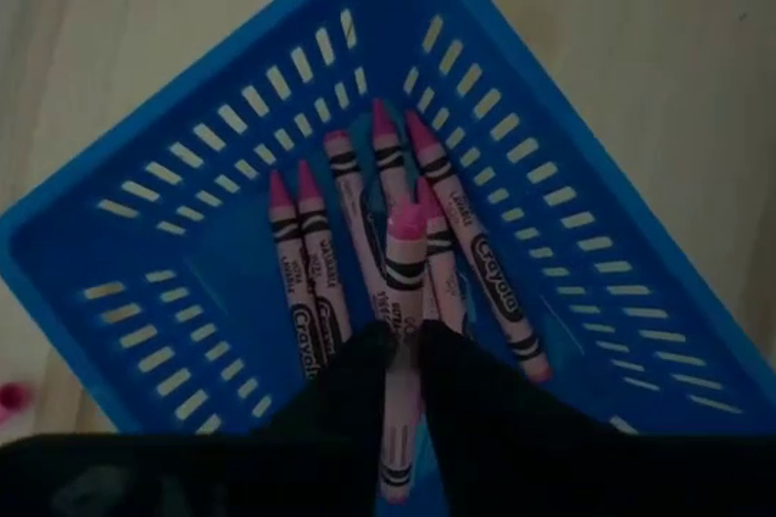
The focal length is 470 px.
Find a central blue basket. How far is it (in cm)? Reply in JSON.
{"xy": [135, 257], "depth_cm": 12.3}
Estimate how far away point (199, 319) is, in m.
0.139
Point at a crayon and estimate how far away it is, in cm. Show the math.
Location: (525, 345)
Edges: (408, 111), (543, 381)
Apparent size = sqrt((543 - 408)^2 + (381 - 111)^2) = 302 px
True size ≈ 9.2 cm
Distance = focal length * true size / apparent size = 470 * 9.2 / 302 = 14.3 cm
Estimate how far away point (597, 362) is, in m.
0.147
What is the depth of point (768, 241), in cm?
15.0
